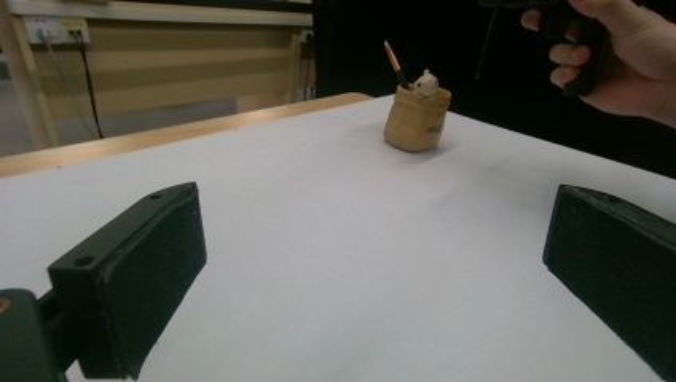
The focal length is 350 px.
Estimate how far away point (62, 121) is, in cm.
130.9
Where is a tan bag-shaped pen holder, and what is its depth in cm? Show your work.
Position in the image: (413, 126)
Edge pixels: (408, 149), (422, 95)
Size in pixels = sqrt((422 - 408)**2 + (149 - 95)**2) = 56 px
Physical size ~ 7.1 cm
Depth = focal length * physical size / size in pixels = 350 * 7.1 / 56 = 44.4 cm
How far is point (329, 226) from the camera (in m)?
0.304
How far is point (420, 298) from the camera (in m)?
0.242
